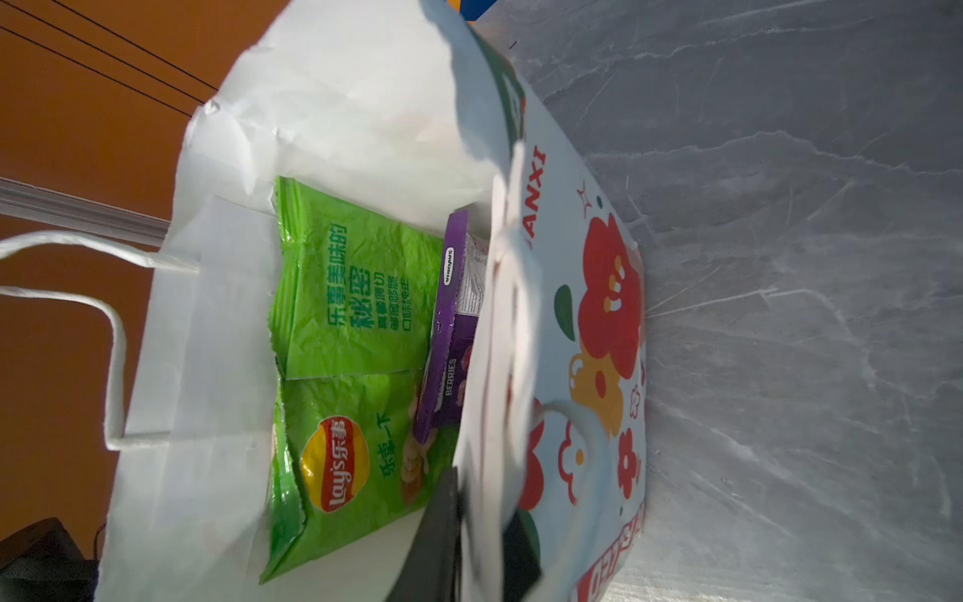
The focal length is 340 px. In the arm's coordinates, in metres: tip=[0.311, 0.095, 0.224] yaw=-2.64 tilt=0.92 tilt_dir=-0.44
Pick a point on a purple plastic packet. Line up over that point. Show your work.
Purple plastic packet: at (466, 254)
Going straight down, the gripper lands at: (636, 413)
Offset right in the image ≈ -0.046 m
Offset up in the image ≈ 0.089 m
Image right, in the arm's axes = (cos(yaw), sin(yaw)) = (cos(-2.64), sin(-2.64)) = (-0.877, -0.481)
Image up, in the arm's axes = (-sin(yaw), cos(yaw)) = (0.481, -0.877)
Move = offset right × image right + offset up × image up = -0.046 × (-0.877, -0.481) + 0.089 × (0.481, -0.877) = (0.083, -0.056) m
Goal = tip + move = (0.311, 0.095) + (0.083, -0.056) = (0.394, 0.039) m
Distance to move = √(0.083² + (-0.056)²) = 0.100 m
Lined up before moving (within 0.02 m)? 0.100 ≥ 0.02, so no
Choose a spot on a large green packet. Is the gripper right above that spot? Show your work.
Large green packet: at (352, 469)
Going straight down, the gripper lands at: (636, 413)
Offset right in the image ≈ -0.102 m
Offset up in the image ≈ -0.017 m
Image right, in the arm's axes = (cos(yaw), sin(yaw)) = (cos(-2.64), sin(-2.64)) = (-0.877, -0.481)
Image up, in the arm's axes = (-sin(yaw), cos(yaw)) = (0.481, -0.877)
Move = offset right × image right + offset up × image up = -0.102 × (-0.877, -0.481) + (-0.017) × (0.481, -0.877) = (0.081, 0.064) m
Goal = tip + move = (0.311, 0.095) + (0.081, 0.064) = (0.392, 0.159) m
Distance to move = √(0.081² + 0.064²) = 0.103 m
Lined up (within 0.02 m)? 0.103 ≥ 0.02, so no
